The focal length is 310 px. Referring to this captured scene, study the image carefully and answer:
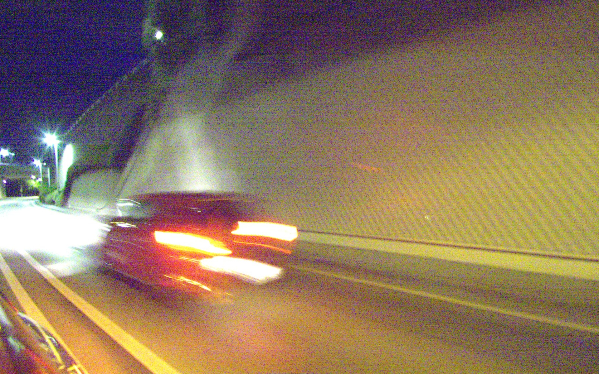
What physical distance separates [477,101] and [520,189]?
1.46 m

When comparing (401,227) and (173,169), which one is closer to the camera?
(401,227)

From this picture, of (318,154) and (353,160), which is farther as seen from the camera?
(318,154)

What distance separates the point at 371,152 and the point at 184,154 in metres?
7.17

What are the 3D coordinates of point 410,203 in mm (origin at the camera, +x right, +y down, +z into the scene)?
(2104, 319, 5653)

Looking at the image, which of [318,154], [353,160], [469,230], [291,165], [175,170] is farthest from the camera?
[175,170]

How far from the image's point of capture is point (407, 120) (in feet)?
18.5

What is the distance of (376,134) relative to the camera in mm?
6010

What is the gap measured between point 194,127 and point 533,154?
9.19 m

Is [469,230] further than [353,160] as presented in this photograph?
No

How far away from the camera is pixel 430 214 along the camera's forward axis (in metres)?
5.41

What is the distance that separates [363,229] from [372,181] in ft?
3.14

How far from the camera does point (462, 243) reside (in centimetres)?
513

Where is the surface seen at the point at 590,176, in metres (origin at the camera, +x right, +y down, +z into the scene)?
(3.87, -0.12, 4.07)

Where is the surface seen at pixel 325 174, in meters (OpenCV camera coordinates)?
(0.68, -0.24, 6.88)

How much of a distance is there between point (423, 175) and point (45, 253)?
9087mm

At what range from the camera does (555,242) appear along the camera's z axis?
4.32 m

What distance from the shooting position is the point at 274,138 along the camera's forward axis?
789 cm

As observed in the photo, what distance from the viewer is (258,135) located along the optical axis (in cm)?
831

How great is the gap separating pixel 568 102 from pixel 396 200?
2.77 meters

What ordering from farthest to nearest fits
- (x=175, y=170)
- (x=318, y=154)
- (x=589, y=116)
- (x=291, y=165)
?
(x=175, y=170)
(x=291, y=165)
(x=318, y=154)
(x=589, y=116)

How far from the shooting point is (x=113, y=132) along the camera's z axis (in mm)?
19249

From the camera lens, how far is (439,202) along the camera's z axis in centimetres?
532
